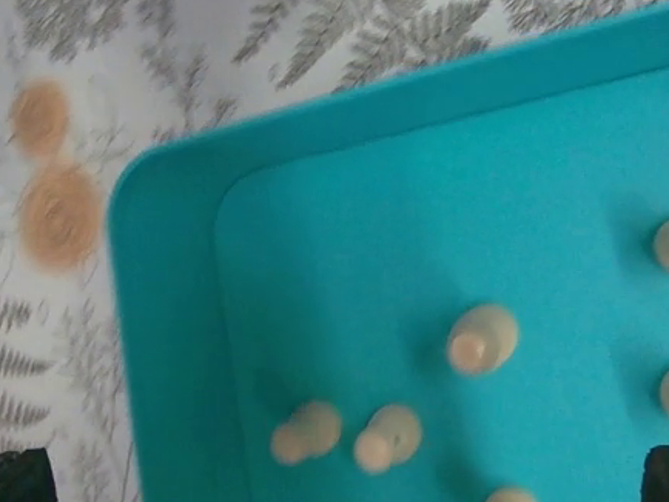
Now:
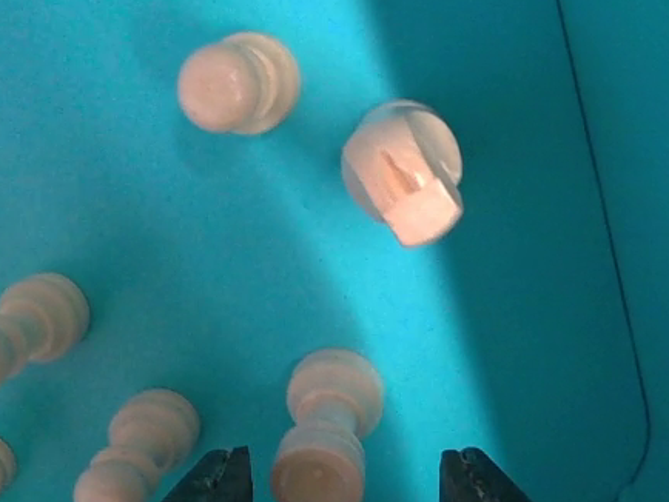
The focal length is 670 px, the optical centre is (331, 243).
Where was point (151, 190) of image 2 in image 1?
[607, 449]
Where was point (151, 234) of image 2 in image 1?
[601, 477]
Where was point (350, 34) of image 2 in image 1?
out of view
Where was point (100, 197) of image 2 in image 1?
[570, 447]
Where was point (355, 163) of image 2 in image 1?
out of view
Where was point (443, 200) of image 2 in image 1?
out of view
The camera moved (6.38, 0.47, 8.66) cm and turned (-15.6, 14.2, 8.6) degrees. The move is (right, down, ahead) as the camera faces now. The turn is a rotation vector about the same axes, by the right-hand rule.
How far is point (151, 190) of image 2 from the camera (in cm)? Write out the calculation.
Match in image 1: (607, 449)
Lens distortion: small
With the camera's turn undone = (607, 449) rotated by (15.6, -14.2, -8.6) degrees = (432, 226)
Disparity in x = 432 - 151 = 281 px
Pixels from centre = 432 - 331 = 101 px
Depth = (focal length × move right - pixels from centre × move ahead) / disparity = (670 × 6.38 - 101 × 8.66) / 281 = (4274.6 - 874.66) / 281 = 3399.94 / 281 = 12.1 cm
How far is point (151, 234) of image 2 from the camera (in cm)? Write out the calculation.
Match in image 1: (601, 477)
Lens distortion: small
With the camera's turn undone = (601, 477) rotated by (15.6, -14.2, -8.6) degrees = (429, 251)
Disparity in x = 429 - 151 = 278 px
Pixels from centre = 429 - 331 = 98 px
Depth = (focal length × move right - pixels from centre × move ahead) / disparity = (670 × 6.38 - 98 × 8.66) / 278 = (4274.6 - 848.68) / 278 = 3425.92 / 278 = 12.3 cm
